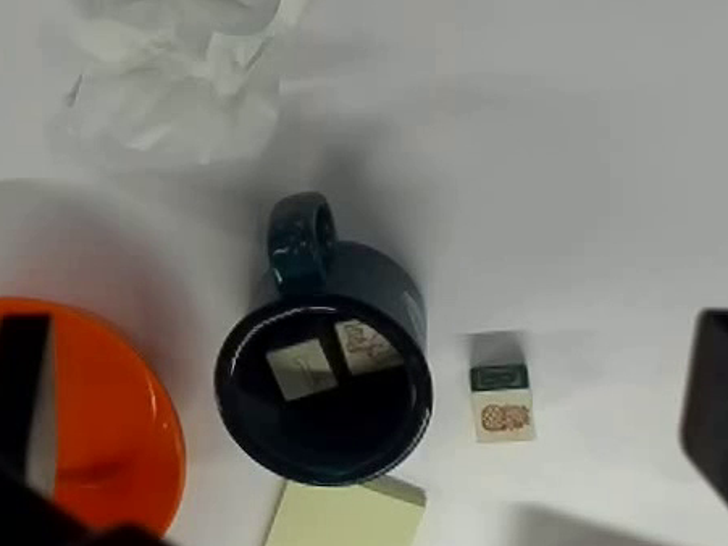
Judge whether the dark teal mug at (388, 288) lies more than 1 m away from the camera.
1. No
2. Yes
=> 1
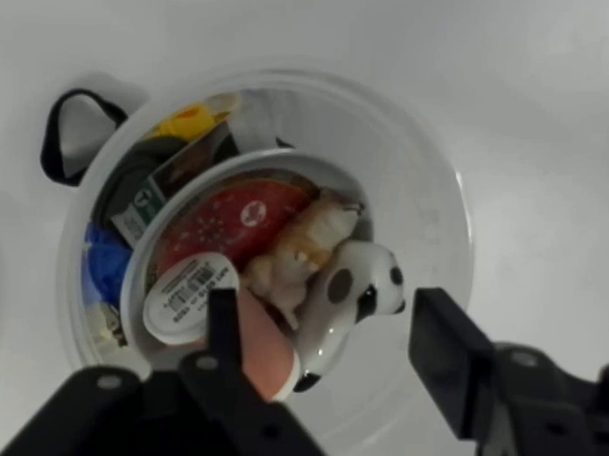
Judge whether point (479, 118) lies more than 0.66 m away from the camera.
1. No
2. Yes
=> 1
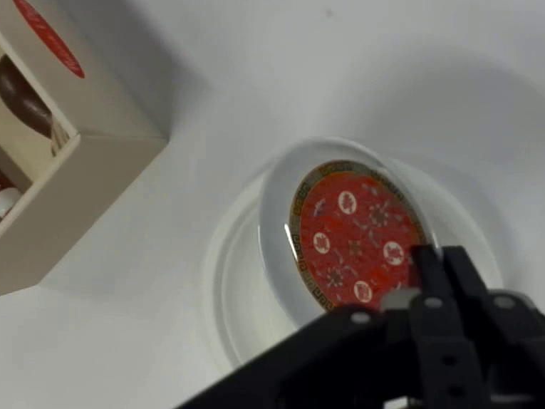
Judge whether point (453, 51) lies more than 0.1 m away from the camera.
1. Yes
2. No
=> 1
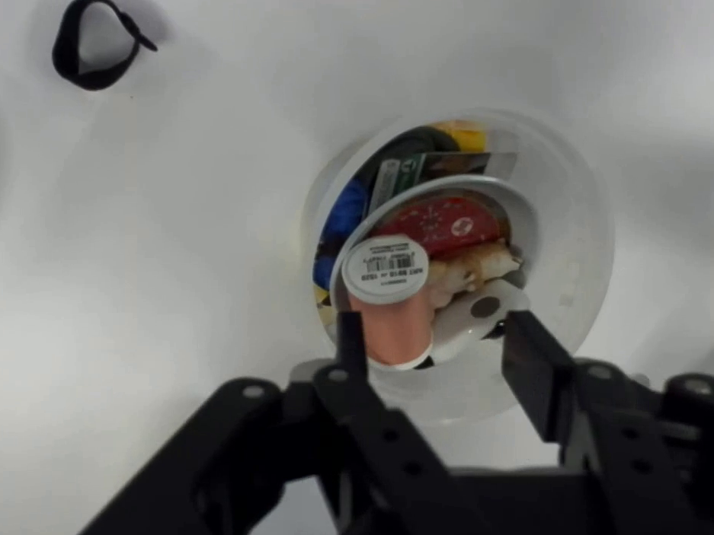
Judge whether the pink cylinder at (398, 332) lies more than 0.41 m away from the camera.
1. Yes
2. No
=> 2
